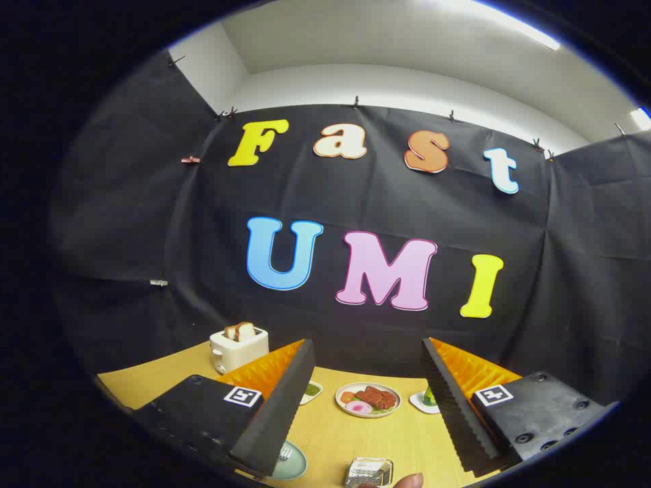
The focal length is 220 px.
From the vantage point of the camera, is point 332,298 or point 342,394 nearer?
point 342,394

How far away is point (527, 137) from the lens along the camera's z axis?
0.630 meters

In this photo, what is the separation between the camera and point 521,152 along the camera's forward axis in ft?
2.037

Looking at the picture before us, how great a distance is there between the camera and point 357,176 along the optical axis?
0.794 meters

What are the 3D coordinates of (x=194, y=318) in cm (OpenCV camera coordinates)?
(-71.2, 42.0, 96.0)

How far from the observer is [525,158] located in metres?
0.615

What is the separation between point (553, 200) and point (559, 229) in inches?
6.11

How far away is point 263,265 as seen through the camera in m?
0.872

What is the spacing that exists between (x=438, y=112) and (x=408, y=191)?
0.534 meters

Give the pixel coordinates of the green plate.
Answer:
[291, 464]

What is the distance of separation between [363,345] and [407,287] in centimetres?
31.0

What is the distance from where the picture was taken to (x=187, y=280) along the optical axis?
981 mm

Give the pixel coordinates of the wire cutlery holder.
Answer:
(369, 471)

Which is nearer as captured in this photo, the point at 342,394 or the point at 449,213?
the point at 342,394

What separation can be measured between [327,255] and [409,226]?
31.6 centimetres

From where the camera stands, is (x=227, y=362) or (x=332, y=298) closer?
(x=227, y=362)

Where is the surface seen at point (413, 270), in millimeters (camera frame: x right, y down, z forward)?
(305, 104, 723)

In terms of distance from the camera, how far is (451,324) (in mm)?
676

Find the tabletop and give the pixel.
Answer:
(366, 434)

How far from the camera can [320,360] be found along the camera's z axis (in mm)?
795
